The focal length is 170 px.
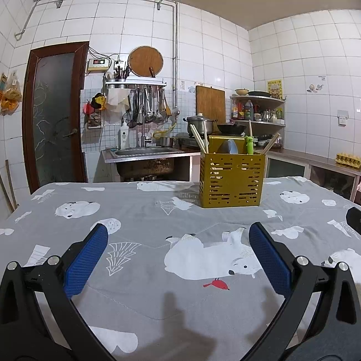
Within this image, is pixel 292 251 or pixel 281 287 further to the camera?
pixel 292 251

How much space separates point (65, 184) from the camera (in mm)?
499

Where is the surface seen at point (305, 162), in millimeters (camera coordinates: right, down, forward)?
(1112, -155, 1232)

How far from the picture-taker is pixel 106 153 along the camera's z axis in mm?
1273

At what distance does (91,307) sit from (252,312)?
17.8cm

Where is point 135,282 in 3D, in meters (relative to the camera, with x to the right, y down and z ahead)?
(-0.055, 0.128, 0.184)

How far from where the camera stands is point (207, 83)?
178.8cm

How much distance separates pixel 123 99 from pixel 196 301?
150.2 centimetres

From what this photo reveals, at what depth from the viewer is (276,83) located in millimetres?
1804

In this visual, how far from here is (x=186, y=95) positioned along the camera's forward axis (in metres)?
1.711

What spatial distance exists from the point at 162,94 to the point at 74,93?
0.862 m

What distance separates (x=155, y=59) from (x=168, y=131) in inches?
31.27

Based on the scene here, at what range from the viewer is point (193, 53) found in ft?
5.238

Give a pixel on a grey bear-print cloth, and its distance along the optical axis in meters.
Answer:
(149,222), 0.328 meters

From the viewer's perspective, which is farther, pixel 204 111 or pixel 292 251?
pixel 204 111

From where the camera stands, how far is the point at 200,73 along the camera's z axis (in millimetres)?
1711

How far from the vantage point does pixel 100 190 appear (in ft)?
1.543

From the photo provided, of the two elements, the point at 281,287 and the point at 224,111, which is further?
the point at 224,111
